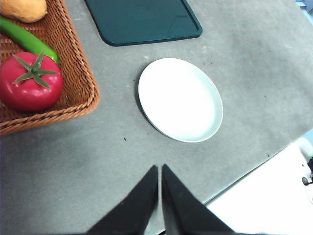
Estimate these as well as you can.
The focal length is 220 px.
Query: Measure how far the green vegetable located at column 29, row 40 is from the gripper's fingertips.
a: 6.7 inches
b: 12.6 inches
c: 3.6 inches
Result: b
